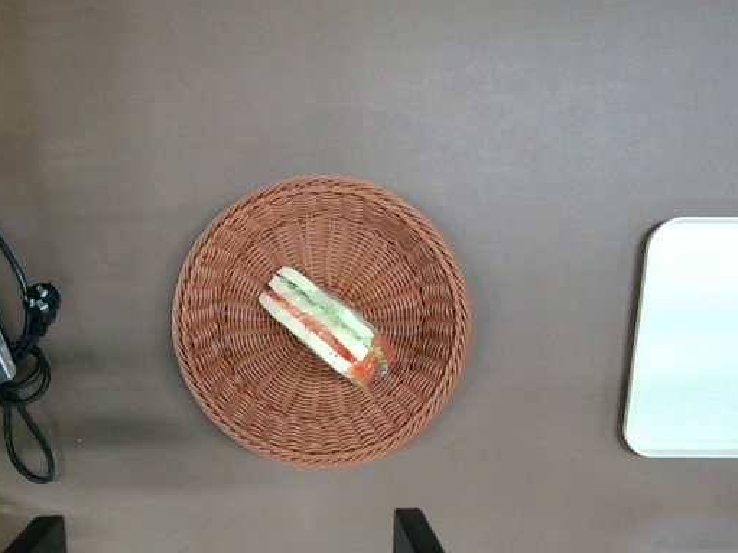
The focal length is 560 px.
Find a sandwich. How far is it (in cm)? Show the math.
Location: (325, 324)
Edges: (309, 347), (346, 305)
Size in the image = √((346 − 309)² + (347 − 305)²) = 56 px
True size ≈ 5.1 cm
Depth = focal length × true size / size in the image = 560 × 5.1 / 56 = 51.0 cm
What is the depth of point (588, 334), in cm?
60.7
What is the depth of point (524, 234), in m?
0.587
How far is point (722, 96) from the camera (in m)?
0.555
